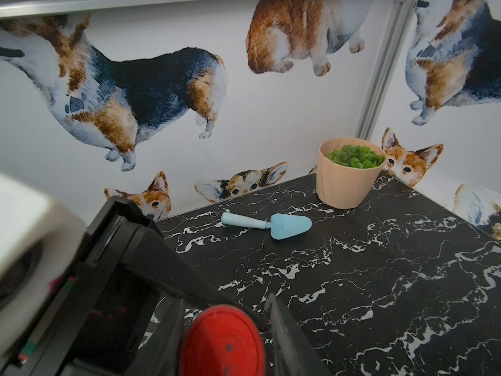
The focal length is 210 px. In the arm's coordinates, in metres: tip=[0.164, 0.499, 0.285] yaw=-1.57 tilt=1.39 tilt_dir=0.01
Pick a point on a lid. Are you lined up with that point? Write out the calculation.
Lid: at (222, 342)
Spot straight below the gripper: (230, 310)
Offset right in the picture ≈ -0.002 m
Offset up in the picture ≈ -0.015 m
Picture right, in the arm's axes = (cos(yaw), sin(yaw)) = (cos(-1.57), sin(-1.57)) = (0.001, -1.000)
Picture up, in the arm's axes = (-sin(yaw), cos(yaw)) = (1.000, 0.001)
Move = offset right * picture right + offset up * picture up = -0.002 * (0.001, -1.000) + (-0.015) * (1.000, 0.001) = (-0.015, 0.002) m
Goal = tip + move = (0.164, 0.499) + (-0.015, 0.002) = (0.149, 0.501) m
Length of the move = sqrt((-0.015)^2 + 0.002^2) = 0.015 m
Lined up (within 0.02 m)? 0.015 < 0.02, so yes
